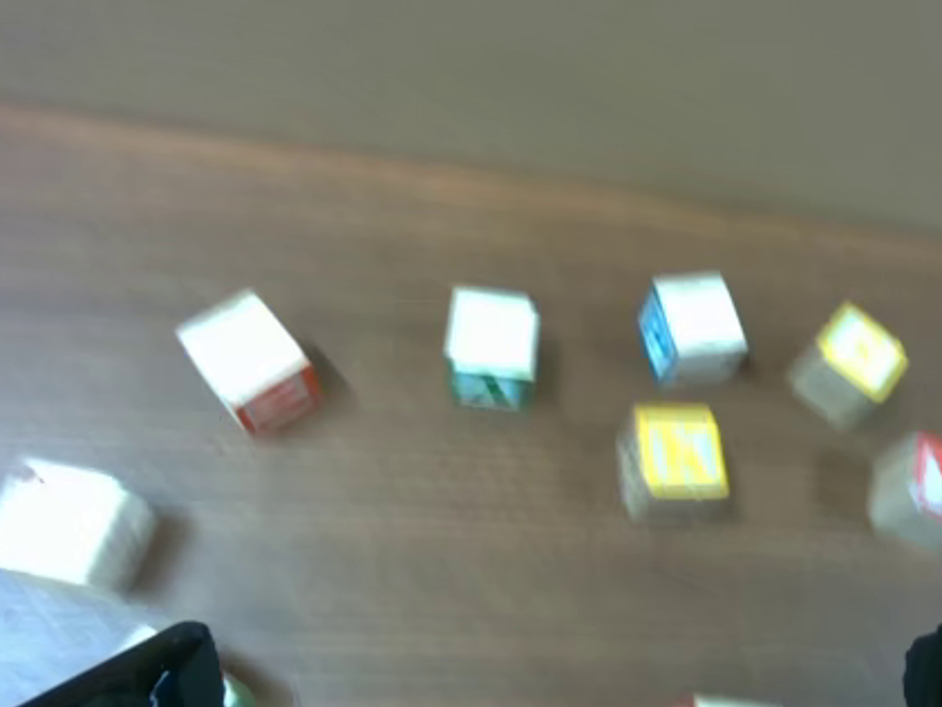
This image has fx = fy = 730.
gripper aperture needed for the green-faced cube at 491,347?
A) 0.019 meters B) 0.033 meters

B) 0.033 meters

